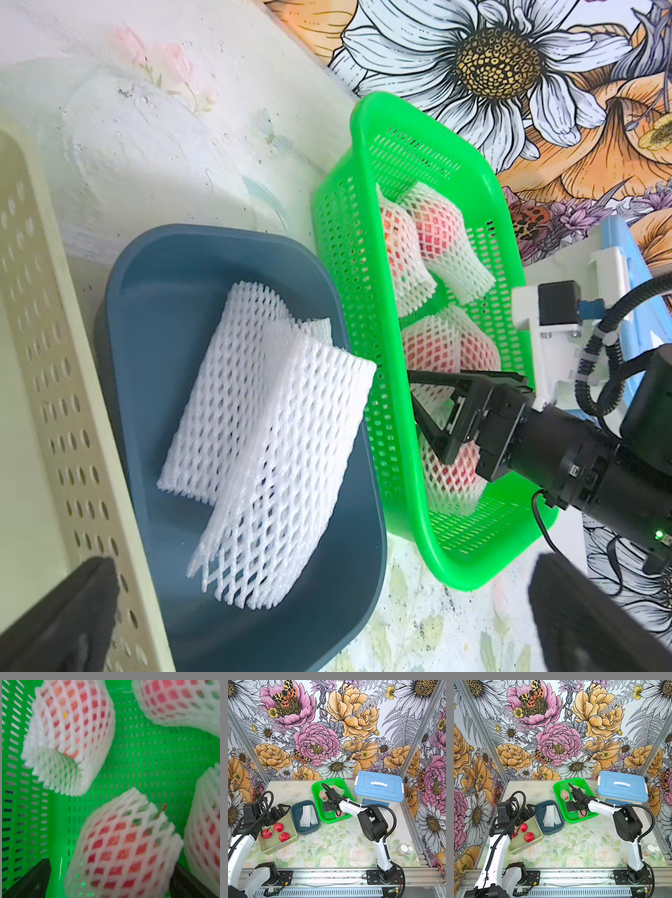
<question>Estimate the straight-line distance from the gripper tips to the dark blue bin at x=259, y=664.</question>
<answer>roughly 19.8 cm</answer>
